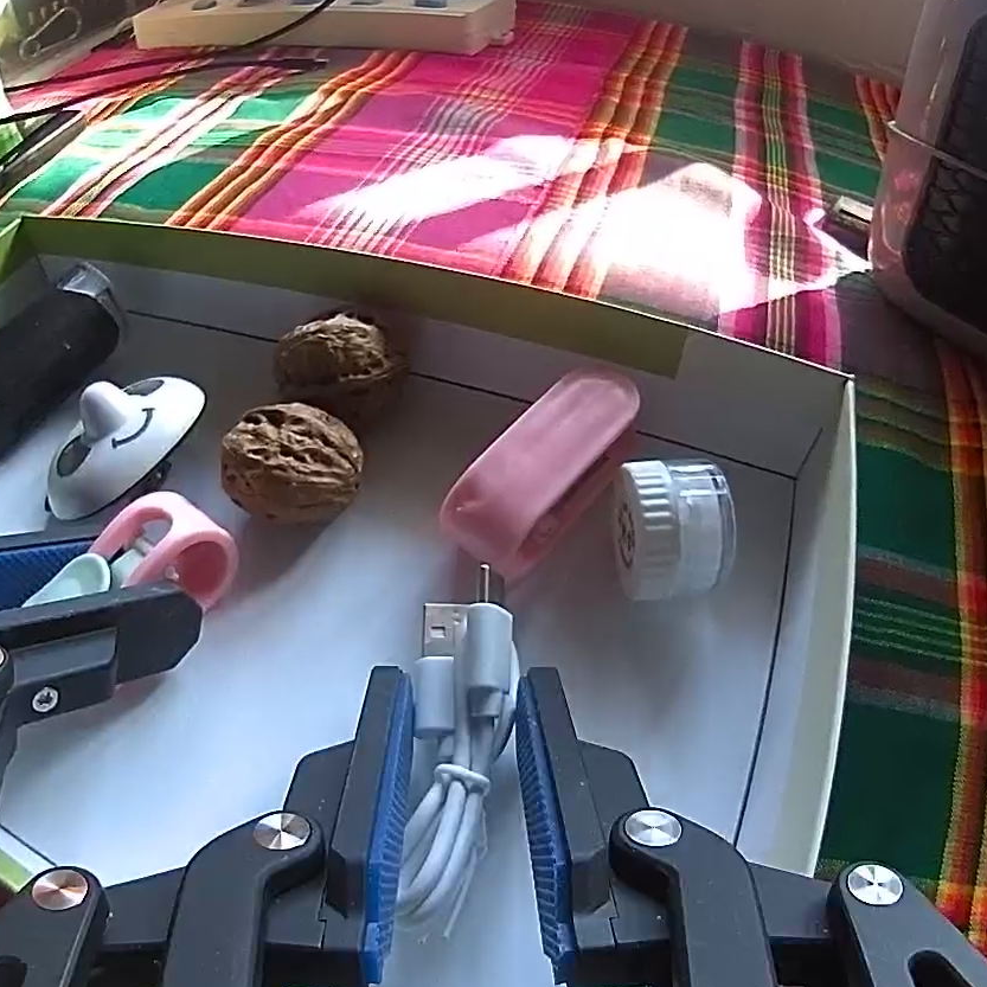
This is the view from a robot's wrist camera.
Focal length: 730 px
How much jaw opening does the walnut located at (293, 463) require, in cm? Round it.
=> about 3 cm
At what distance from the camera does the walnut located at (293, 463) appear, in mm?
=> about 140 mm
